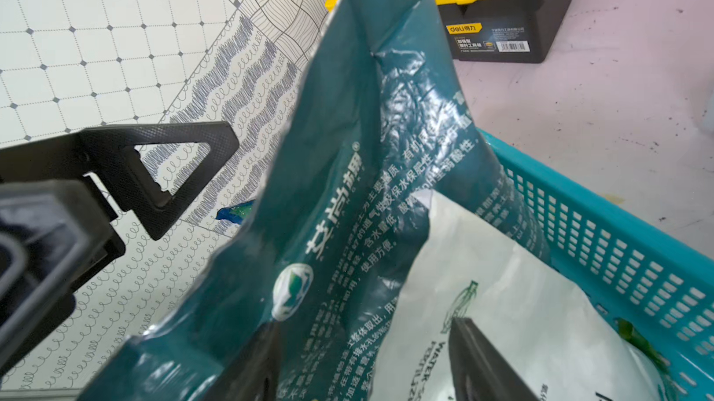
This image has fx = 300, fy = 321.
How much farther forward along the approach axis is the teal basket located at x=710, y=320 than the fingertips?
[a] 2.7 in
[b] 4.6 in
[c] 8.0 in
a
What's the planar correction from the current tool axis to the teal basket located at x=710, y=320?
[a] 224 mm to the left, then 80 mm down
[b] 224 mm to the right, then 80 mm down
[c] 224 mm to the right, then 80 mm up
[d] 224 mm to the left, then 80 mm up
b
